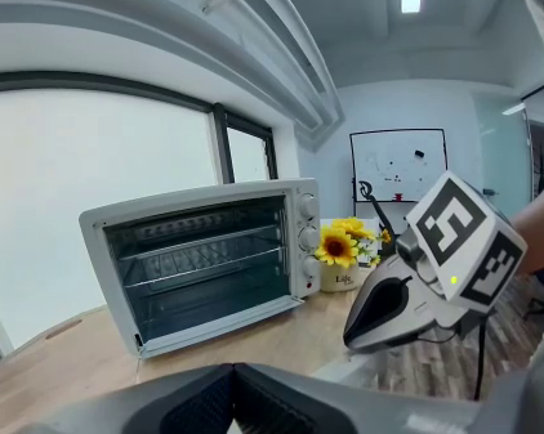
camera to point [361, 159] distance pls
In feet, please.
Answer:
8.5 ft
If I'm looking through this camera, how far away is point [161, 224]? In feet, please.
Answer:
1.5 ft
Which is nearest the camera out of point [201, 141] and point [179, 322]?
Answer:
point [179, 322]
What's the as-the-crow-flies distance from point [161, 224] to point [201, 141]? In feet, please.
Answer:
4.0 ft
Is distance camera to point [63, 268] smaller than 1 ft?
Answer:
no
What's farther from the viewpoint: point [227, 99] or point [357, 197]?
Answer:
point [357, 197]
